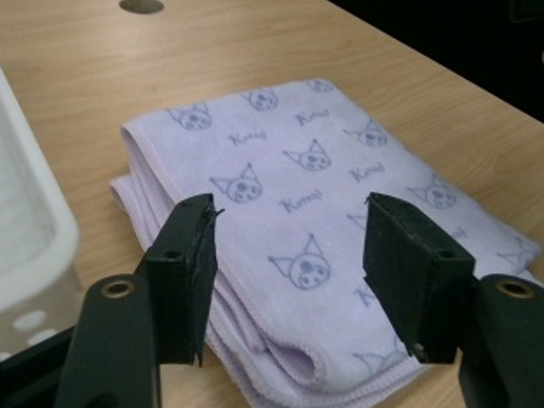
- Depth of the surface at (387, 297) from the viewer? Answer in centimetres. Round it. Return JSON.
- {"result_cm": 9}
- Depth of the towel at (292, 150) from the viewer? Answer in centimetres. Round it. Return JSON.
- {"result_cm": 24}
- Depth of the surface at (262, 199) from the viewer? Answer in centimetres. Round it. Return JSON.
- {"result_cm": 21}
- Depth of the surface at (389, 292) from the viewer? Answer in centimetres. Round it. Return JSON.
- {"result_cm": 9}
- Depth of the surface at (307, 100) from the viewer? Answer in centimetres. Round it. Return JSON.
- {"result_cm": 27}
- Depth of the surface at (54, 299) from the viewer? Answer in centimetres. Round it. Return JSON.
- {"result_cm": 11}
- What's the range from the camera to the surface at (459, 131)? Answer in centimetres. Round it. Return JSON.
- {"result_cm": 34}
